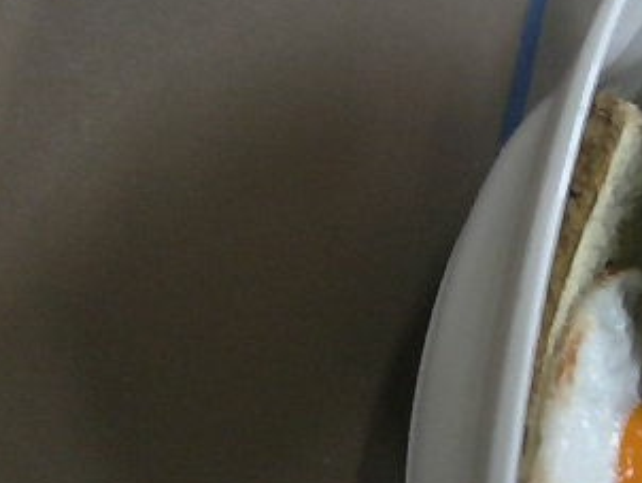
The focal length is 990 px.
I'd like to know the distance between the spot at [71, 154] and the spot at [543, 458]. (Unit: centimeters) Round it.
around 9 cm
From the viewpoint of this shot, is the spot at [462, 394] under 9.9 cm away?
no
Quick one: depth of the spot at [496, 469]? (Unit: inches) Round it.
around 6 in
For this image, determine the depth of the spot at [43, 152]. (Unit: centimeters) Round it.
around 15 cm
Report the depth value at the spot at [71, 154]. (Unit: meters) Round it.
around 0.16 m
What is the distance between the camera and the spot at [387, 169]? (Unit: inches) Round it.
around 9 in
